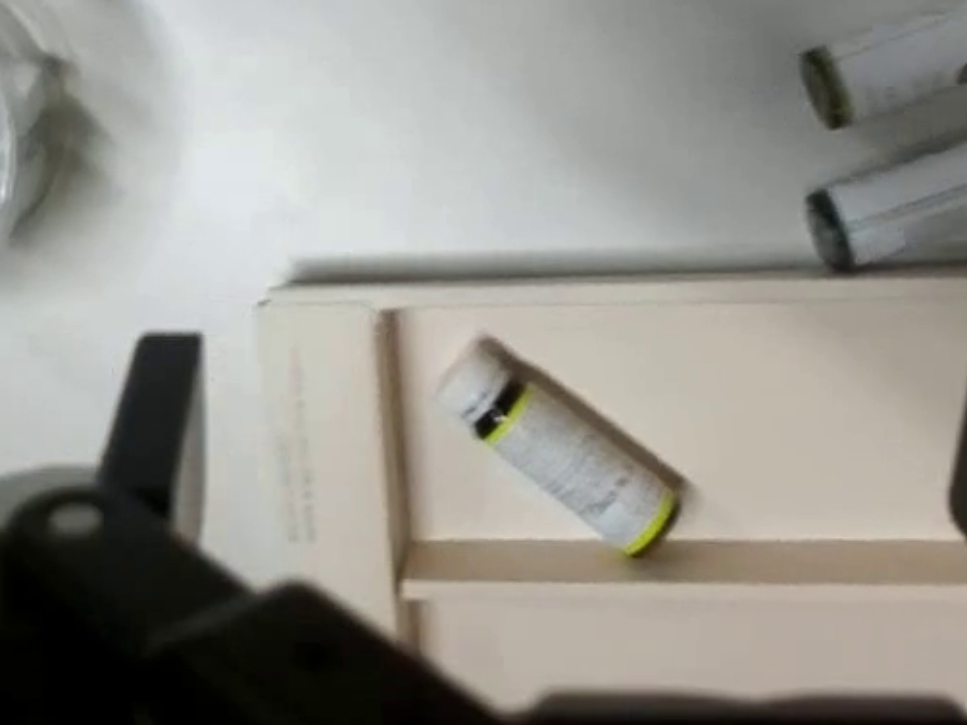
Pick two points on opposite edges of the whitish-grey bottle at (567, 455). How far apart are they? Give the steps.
Physical size: about 7.9 cm
Endpoints: (454, 364), (664, 532)
Apparent size = sqrt((664 - 454)^2 + (532 - 364)^2) = 269 px
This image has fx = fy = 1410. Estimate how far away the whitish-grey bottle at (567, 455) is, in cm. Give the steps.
Distance from the camera = focal length * physical size / apparent size = 1410 * 7.9 / 269 = 41.4 cm
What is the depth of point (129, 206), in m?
0.449
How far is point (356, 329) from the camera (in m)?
0.415
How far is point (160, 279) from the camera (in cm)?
45.2
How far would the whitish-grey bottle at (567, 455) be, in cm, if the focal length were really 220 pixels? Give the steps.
Distance from the camera = focal length * physical size / apparent size = 220 * 7.9 / 269 = 6.5 cm
